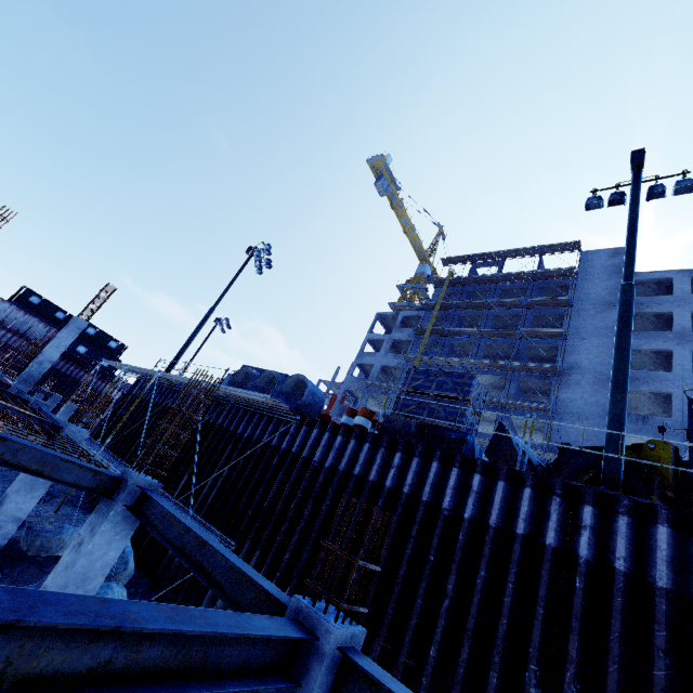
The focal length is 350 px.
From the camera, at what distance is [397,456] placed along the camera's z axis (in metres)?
8.84

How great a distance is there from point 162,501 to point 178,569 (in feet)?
20.9

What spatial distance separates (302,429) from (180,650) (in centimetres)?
876

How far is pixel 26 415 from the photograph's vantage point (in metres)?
9.19

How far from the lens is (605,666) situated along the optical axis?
16.9ft

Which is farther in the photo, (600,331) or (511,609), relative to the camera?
(600,331)

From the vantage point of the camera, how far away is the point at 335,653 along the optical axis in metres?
3.22

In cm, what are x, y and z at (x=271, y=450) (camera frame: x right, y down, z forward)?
(-246, 341, 1131)

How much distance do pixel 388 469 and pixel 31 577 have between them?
920cm

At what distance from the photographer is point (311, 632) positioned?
3.27m

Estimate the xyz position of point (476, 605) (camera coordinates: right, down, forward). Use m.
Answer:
(2.37, 4.72, 6.30)

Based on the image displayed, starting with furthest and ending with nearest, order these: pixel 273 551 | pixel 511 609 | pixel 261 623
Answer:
pixel 273 551, pixel 511 609, pixel 261 623

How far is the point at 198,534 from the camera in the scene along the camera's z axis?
4973 millimetres

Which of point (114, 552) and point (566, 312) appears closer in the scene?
point (114, 552)

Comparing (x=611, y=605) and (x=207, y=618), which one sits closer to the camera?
(x=207, y=618)

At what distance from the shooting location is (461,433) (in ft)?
30.7

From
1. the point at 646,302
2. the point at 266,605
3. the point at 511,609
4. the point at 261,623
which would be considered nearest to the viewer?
the point at 261,623

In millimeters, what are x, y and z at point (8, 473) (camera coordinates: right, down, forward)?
(-14862, 5588, 15219)

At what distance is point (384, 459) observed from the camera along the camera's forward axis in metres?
9.07

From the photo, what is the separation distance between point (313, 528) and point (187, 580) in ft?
14.3

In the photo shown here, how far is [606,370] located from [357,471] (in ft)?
99.5

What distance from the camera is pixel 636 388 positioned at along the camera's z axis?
27984 mm

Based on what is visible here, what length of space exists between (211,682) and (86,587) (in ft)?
16.9
